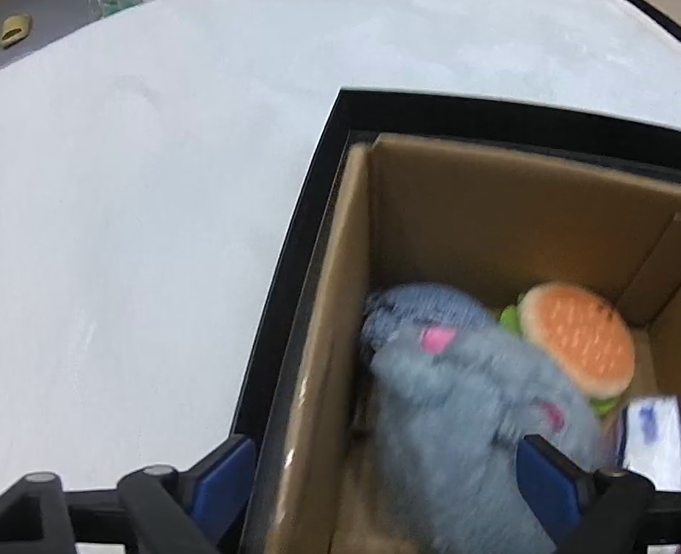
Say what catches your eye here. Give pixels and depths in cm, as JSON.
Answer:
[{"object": "white-and-blue packet", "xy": [656, 435], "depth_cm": 13.2}, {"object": "burger plush", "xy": [576, 333], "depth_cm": 19.4}, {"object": "grey plush toy", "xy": [467, 413], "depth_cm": 15.1}]

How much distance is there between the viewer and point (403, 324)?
0.182 metres

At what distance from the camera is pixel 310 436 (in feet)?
0.432

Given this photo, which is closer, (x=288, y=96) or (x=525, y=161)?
(x=525, y=161)

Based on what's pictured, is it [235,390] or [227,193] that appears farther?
[227,193]

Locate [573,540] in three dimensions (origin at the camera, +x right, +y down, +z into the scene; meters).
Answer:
(0.033, 0.038, 0.067)

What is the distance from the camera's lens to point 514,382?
0.152 metres

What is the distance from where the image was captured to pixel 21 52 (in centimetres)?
142.4

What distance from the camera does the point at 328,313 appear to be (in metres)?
0.148

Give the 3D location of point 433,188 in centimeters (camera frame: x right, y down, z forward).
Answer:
(3.3, -3.2, 18.9)

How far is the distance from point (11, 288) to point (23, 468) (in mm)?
123

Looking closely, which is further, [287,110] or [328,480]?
[287,110]

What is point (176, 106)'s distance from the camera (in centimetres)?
38.2

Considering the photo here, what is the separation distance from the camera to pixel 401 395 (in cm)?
16.3

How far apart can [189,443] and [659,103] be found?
378mm

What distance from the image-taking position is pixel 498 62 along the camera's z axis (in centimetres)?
37.4

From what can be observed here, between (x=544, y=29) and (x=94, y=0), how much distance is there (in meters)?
1.166

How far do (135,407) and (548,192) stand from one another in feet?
0.669
